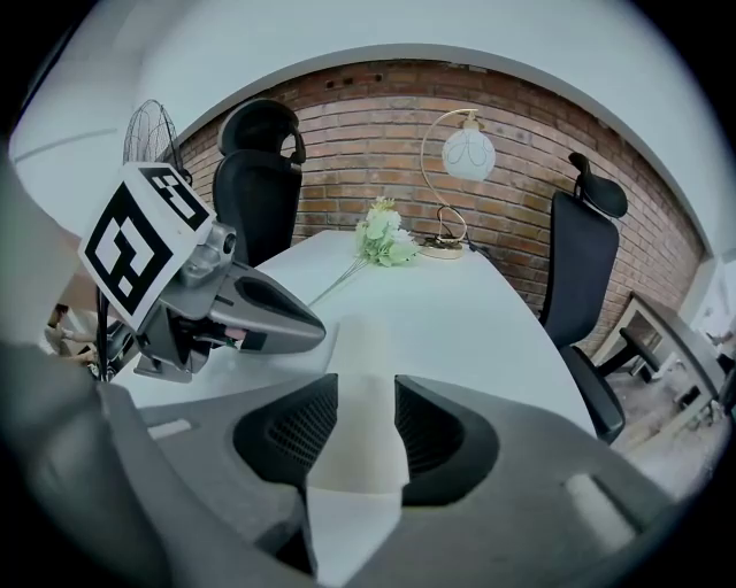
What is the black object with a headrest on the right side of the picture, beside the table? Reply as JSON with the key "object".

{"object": "office chair"}

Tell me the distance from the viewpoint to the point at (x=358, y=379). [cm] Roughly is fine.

16

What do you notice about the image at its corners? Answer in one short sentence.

The corners are dark because of the round fisheye view.

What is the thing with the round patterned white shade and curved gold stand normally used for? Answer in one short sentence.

It is a lamp, normally used to give light.

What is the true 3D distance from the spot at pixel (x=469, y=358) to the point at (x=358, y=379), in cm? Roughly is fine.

13

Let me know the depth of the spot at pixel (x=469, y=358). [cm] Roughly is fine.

18

